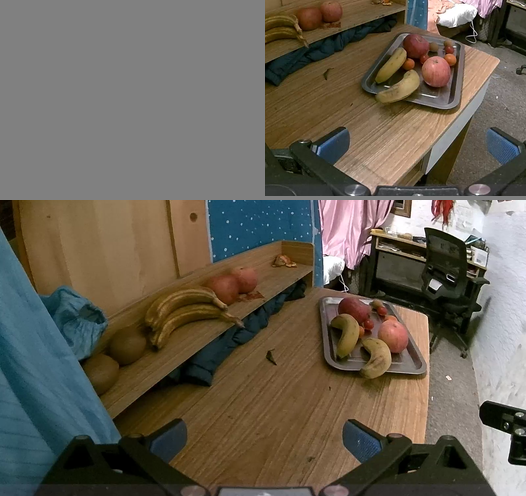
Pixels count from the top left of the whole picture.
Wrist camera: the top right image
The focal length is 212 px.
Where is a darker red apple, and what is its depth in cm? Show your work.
Pixel: (416, 46)
Opposite edges: (405, 37), (424, 55)
Size in pixels = √((424 − 405)² + (55 − 37)²) = 26 px
True size ≈ 6.8 cm
Depth = focal length × true size ÷ size in pixels = 212 × 6.8 ÷ 26 = 55.4 cm
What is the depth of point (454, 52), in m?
0.59
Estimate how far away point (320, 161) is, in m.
0.07
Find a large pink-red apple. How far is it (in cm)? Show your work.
Pixel: (436, 71)
Opposite edges: (433, 56), (439, 87)
Size in pixels = √((439 − 433)² + (87 − 56)²) = 32 px
True size ≈ 6.7 cm
Depth = focal length × true size ÷ size in pixels = 212 × 6.7 ÷ 32 = 44.4 cm
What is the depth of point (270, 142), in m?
0.29
